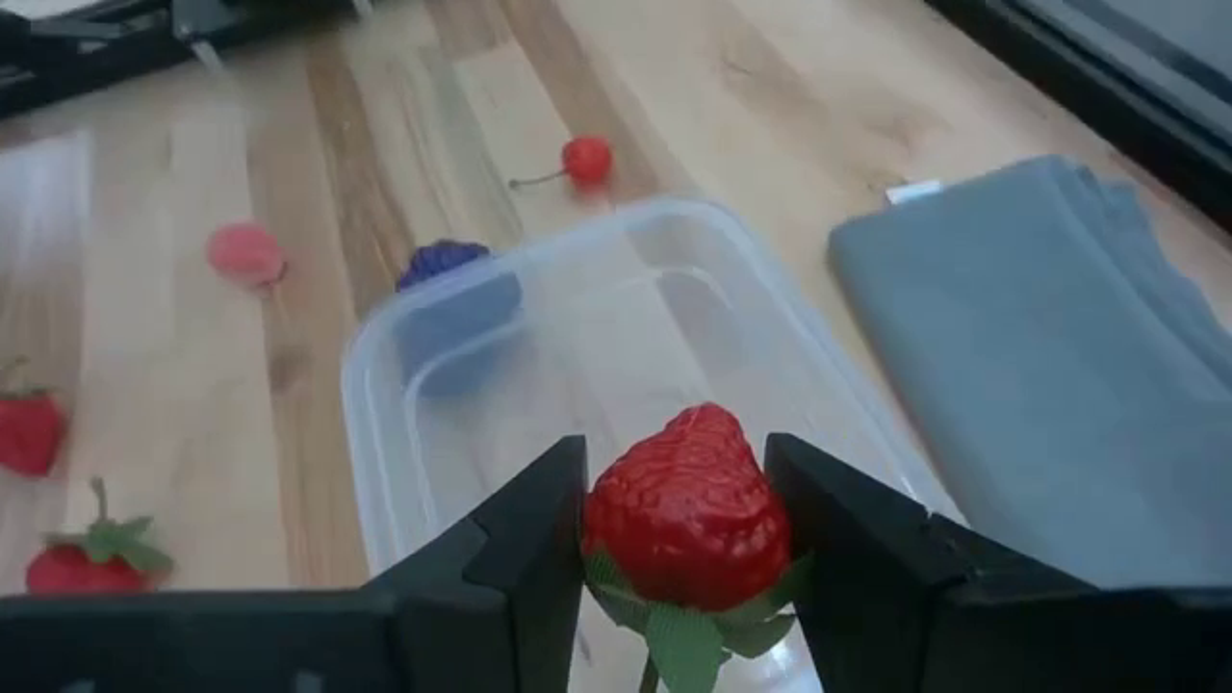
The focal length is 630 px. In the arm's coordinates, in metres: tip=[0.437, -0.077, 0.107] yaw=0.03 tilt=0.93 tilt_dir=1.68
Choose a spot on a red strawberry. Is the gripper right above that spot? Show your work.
Red strawberry: at (686, 513)
Where the gripper would land: (680, 456)
Offset right in the image ≈ 0.000 m
Offset up in the image ≈ -0.017 m
Image right, in the arm's axes = (cos(yaw), sin(yaw)) = (cos(0.03), sin(0.03)) = (1.000, 0.030)
Image up, in the arm's axes = (-sin(yaw), cos(yaw)) = (-0.030, 1.000)
Move = offset right · image right + offset up · image up = 0.000 · (1.000, 0.030) + (-0.017) · (-0.030, 1.000) = (0.001, -0.017) m
New position = tip + move = (0.437, -0.077) + (0.001, -0.017) = (0.438, -0.094) m
Distance to move = √(0.001² + (-0.017)²) = 0.017 m
Lined up (within 0.02 m)? 0.017 < 0.02, so yes
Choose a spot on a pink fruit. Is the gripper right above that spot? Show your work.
Pink fruit: at (241, 251)
Where the gripper would land: (680, 456)
Offset right in the image ≈ -0.203 m
Offset up in the image ≈ 0.155 m
Image right, in the arm's axes = (cos(yaw), sin(yaw)) = (cos(0.03), sin(0.03)) = (1.000, 0.030)
Image up, in the arm's axes = (-sin(yaw), cos(yaw)) = (-0.030, 1.000)
Move = offset right · image right + offset up · image up = -0.203 · (1.000, 0.030) + 0.155 · (-0.030, 1.000) = (-0.208, 0.149) m
New position = tip + move = (0.437, -0.077) + (-0.208, 0.149) = (0.229, 0.072) m
Distance to move = √((-0.208)² + 0.149²) = 0.256 m
Lined up (within 0.02 m)? 0.256 ≥ 0.02, so no
